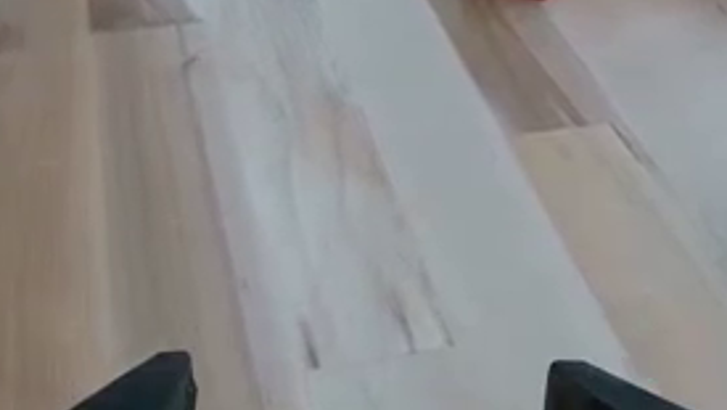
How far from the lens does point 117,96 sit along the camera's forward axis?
292 mm

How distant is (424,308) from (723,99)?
5.82 inches

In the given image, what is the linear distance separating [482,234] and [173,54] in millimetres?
132

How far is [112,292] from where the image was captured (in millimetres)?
231

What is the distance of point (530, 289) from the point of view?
24.3 centimetres

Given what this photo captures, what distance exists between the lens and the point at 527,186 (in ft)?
0.89

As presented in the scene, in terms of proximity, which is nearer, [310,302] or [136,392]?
[136,392]

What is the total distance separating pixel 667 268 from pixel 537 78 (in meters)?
0.09

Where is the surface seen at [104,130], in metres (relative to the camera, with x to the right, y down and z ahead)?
(-0.085, -0.024, 0.278)

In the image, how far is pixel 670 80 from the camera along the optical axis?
0.32 meters

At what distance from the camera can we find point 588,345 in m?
0.23

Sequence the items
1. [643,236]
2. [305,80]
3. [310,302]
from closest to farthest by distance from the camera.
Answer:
[310,302], [643,236], [305,80]

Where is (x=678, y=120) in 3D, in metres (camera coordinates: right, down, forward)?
(0.106, -0.028, 0.302)

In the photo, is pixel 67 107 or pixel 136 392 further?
pixel 67 107

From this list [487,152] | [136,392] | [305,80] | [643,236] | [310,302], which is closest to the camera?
[136,392]

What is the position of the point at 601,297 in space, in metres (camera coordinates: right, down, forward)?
(0.065, 0.026, 0.242)

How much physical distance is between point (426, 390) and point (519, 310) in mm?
38

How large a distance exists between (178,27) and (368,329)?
0.506 ft

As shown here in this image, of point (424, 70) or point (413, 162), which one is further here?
point (424, 70)

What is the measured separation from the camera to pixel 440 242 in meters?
0.25

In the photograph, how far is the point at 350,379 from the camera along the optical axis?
217 mm

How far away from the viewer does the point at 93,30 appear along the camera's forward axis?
31.8cm

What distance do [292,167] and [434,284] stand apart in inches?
2.42
